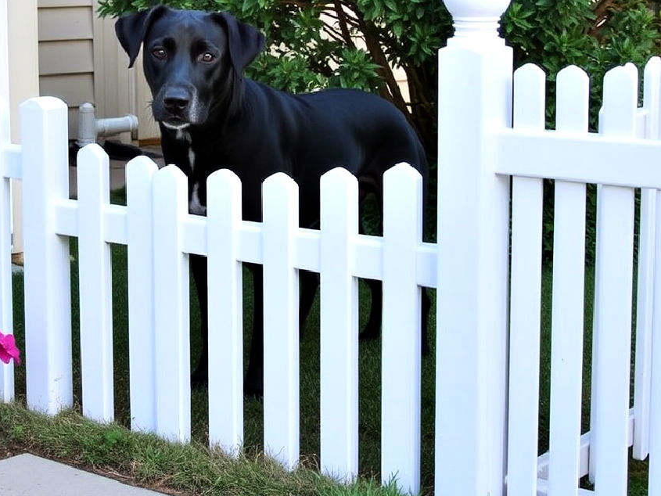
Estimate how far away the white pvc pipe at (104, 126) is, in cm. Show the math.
Edge pixels: (77, 134), (137, 117)
Real size ~ 37.8 cm
Size in pixels = sqrt((137 - 77)**2 + (134 - 117)**2) = 62 px
Focal length ~ 1260 px
Depth = focal length * real size / size in pixels = 1260 * 37.8 / 62 = 768.2 cm
